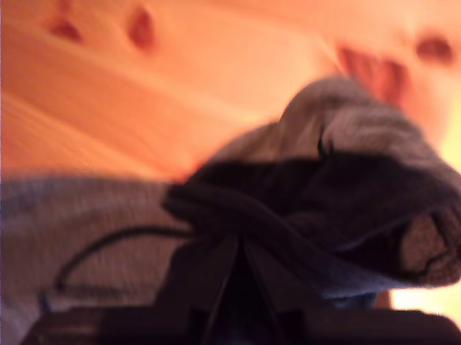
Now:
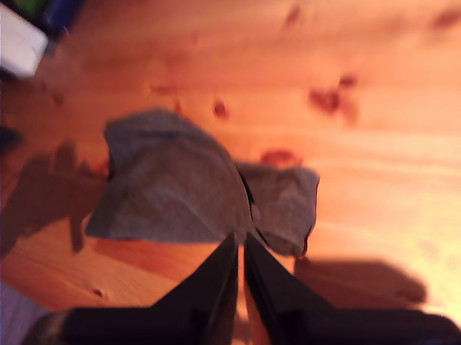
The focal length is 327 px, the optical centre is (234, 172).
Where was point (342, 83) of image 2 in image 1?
[421, 43]
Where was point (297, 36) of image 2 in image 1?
out of view
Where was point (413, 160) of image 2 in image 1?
out of view
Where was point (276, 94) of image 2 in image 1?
[264, 27]
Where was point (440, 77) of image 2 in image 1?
out of view
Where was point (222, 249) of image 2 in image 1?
on the gripper
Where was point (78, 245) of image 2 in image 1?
out of view
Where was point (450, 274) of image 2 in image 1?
out of view
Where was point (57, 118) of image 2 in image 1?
out of view
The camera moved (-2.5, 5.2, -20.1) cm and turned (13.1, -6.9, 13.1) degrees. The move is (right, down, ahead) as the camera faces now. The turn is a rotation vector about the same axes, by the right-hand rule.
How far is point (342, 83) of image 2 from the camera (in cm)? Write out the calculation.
Match in image 1: (421, 43)
Lens distortion: small
With the camera's turn undone = (421, 43) rotated by (-13.1, 6.9, -13.1) degrees = (433, 75)
Disparity in x = 433 - 342 = 91 px
Pixels from centre = 433 - 234 = 199 px
Depth = (focal length * move right - pixels from centre * move ahead) / disparity = (327 * (-2.5) - 199 * (-20.1)) / 91 = (-817.5 - (-3999.9)) / 91 = 3182.4 / 91 = 35.0 cm
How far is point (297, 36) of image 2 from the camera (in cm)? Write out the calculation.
Match in image 1: out of view, so can't triangulate
Estimated depth ~ 39.8 cm
